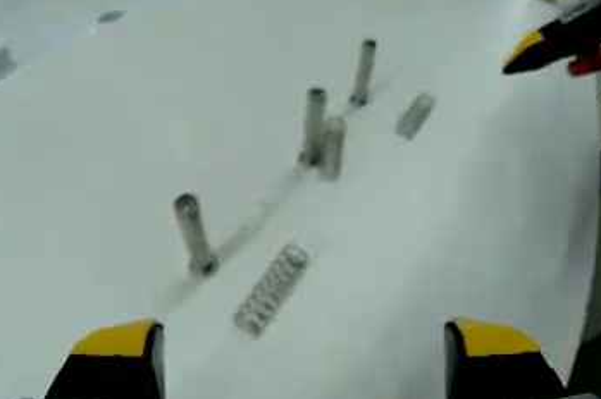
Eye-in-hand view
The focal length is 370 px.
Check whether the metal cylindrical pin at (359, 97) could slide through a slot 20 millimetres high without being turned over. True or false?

false

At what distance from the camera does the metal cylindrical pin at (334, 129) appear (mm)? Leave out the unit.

264

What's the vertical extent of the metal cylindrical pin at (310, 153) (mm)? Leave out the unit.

57

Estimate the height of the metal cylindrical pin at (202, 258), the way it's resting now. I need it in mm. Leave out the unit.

58

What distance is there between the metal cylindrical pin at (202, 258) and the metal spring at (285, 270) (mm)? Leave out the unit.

47

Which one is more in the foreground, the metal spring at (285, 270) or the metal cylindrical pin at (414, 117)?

metal spring

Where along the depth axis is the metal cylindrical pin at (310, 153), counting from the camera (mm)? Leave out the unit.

250

